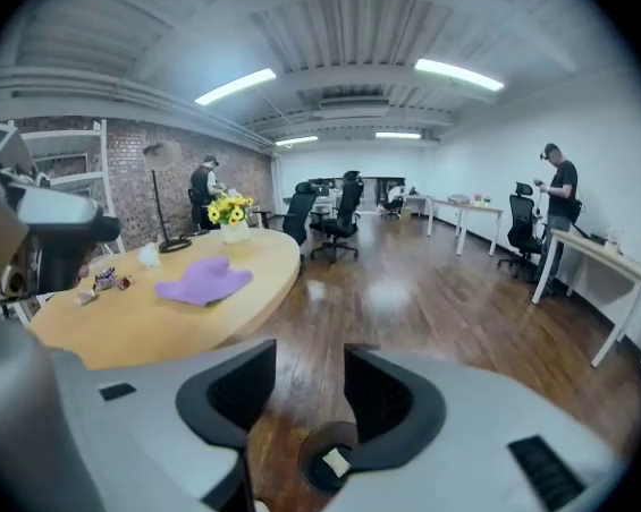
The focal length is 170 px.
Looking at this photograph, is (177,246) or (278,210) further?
(278,210)

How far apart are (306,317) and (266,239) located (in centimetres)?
81.5

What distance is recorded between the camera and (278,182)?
17.700 feet

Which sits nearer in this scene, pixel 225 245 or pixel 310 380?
pixel 225 245

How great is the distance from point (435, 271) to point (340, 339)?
1456 mm

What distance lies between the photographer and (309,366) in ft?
2.753

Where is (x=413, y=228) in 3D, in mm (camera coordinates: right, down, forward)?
(2215, -660, 3784)

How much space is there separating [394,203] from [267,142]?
4151 mm

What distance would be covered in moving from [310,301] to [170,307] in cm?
122.7

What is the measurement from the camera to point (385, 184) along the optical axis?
5255 millimetres

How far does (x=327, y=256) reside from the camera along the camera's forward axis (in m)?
2.357

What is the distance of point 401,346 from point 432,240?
263.8 cm

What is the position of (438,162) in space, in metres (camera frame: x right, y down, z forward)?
(3.297, -2.586, 3.897)

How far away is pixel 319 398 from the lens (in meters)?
0.667

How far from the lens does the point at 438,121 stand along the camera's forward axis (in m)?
2.868

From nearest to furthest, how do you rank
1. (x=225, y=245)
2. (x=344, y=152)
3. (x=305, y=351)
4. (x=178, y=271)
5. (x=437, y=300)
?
(x=178, y=271) → (x=225, y=245) → (x=305, y=351) → (x=437, y=300) → (x=344, y=152)

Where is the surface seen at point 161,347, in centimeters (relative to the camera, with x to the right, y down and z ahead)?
(-20.9, 12.2, 15.6)

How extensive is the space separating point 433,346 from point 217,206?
134.3 cm

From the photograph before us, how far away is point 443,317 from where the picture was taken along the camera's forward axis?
110.0 cm

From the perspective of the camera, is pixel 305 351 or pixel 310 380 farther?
pixel 305 351

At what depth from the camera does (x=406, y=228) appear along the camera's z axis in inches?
148.12

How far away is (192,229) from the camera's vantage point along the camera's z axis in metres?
2.576

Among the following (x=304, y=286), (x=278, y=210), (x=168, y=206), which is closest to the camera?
(x=304, y=286)
